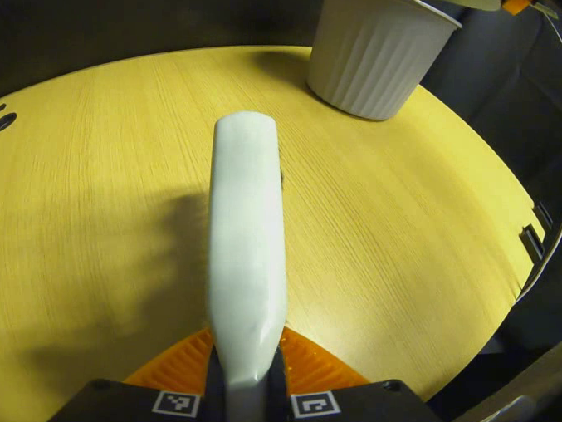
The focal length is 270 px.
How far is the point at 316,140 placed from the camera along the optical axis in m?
0.293

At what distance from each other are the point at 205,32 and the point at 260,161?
392 mm

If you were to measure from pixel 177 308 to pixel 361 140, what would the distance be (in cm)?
29.2

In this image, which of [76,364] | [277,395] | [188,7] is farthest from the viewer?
[188,7]

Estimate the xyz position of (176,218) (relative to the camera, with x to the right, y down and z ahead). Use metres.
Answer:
(-0.083, 0.007, 0.199)

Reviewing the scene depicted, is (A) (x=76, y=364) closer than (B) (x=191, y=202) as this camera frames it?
Yes

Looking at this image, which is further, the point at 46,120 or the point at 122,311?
the point at 46,120

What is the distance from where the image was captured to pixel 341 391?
7.0 centimetres

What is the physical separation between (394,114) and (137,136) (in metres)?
0.354

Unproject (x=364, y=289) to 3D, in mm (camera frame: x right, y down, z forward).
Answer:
(73, 75, 209)

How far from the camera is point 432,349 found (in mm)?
194

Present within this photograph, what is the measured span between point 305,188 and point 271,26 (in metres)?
0.379

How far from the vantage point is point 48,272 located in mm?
140

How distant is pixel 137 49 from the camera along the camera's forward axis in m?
0.301

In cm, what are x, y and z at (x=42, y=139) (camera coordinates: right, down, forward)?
(-26.1, -9.2, 19.6)

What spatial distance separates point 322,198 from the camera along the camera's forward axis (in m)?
0.249

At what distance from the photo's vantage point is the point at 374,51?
250 millimetres

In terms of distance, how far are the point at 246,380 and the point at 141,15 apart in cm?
47.0

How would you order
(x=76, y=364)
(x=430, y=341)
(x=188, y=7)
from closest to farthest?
(x=76, y=364), (x=430, y=341), (x=188, y=7)

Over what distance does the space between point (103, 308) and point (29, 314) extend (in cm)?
6.9

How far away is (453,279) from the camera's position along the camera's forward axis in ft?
0.799

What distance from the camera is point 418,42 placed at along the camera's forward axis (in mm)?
221

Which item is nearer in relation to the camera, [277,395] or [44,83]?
[277,395]
